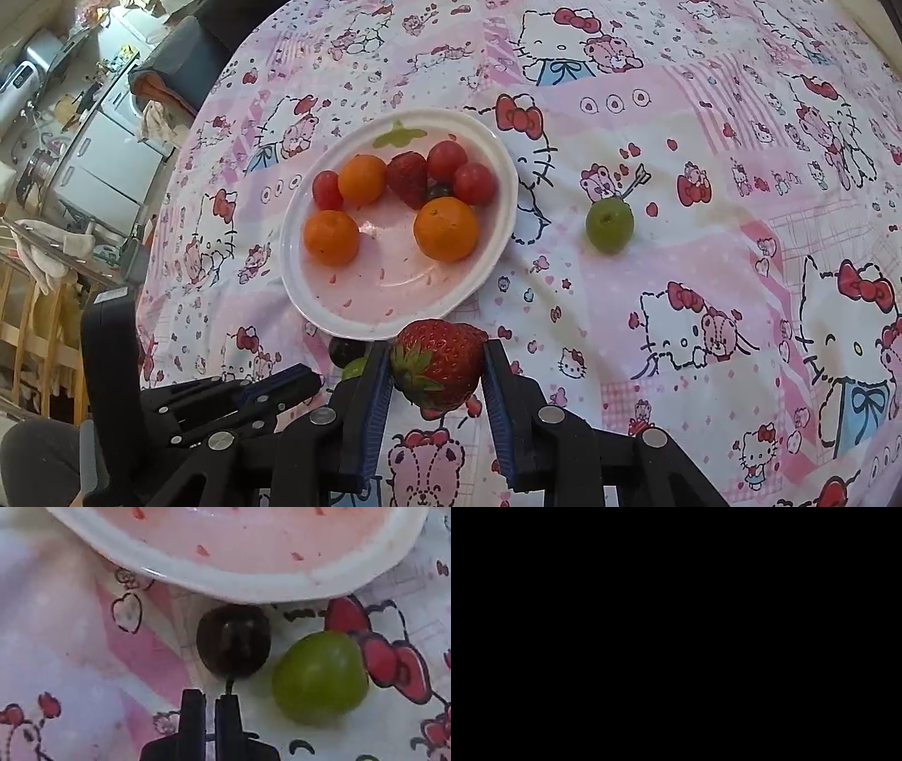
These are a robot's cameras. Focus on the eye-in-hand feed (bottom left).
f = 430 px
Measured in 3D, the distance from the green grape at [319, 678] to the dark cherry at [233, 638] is 3.1 centimetres.
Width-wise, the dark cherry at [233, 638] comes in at 2.6 centimetres.
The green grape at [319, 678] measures 3.3 centimetres across.
